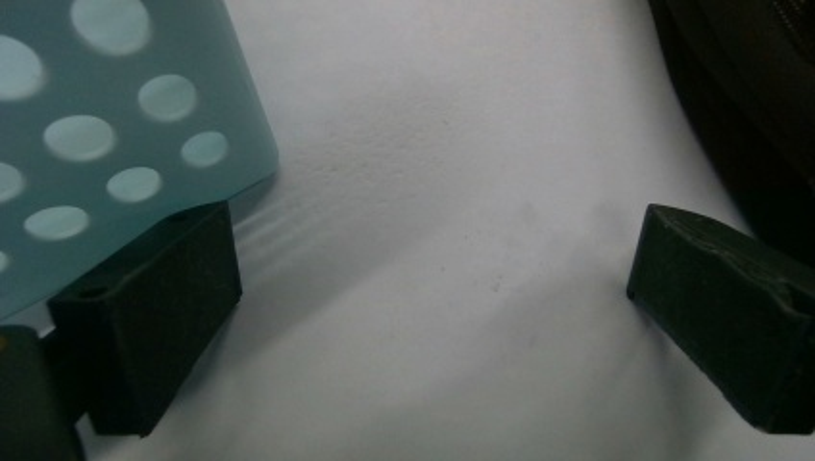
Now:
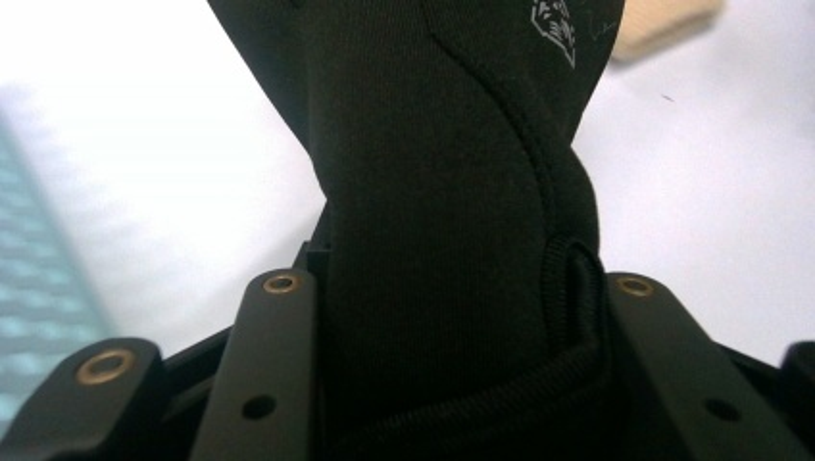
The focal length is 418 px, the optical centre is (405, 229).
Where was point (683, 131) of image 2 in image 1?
out of view
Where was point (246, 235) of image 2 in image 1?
out of view
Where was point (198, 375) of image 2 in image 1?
on the gripper
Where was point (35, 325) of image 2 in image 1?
out of view
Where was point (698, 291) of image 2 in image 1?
out of view
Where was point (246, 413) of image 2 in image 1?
on the gripper
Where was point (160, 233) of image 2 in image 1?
out of view
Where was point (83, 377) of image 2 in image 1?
on the gripper
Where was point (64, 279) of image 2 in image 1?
out of view
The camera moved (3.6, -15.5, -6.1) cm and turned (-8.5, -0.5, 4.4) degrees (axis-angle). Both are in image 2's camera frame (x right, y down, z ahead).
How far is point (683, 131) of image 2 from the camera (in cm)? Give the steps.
In image 1: out of view, so can't triangulate
Depth by eye ≈ 21.2 cm
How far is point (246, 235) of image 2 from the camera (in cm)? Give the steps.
In image 1: out of view, so can't triangulate
Depth by eye ≈ 20.5 cm
